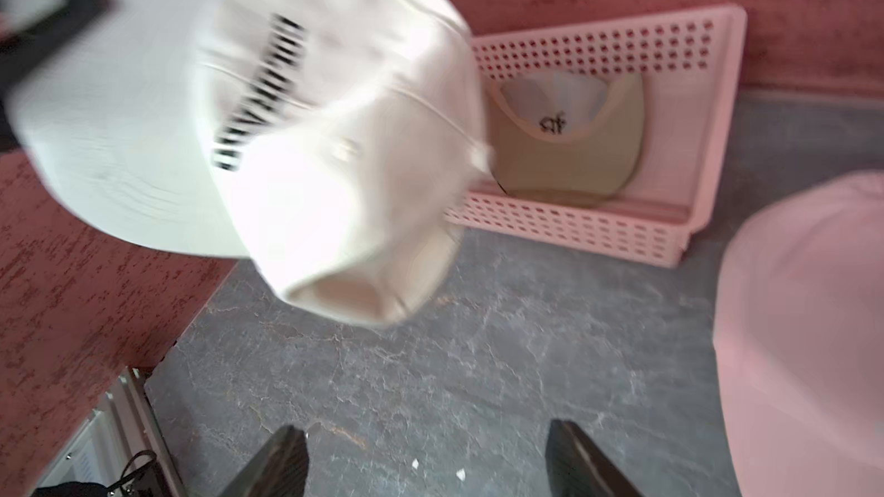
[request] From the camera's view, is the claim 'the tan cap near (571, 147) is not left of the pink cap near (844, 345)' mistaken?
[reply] Yes
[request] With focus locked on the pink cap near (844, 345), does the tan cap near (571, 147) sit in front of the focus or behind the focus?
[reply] Behind the focus
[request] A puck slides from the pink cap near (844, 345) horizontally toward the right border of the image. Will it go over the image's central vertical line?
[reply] No
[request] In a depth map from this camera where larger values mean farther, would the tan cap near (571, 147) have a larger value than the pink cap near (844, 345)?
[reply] Yes
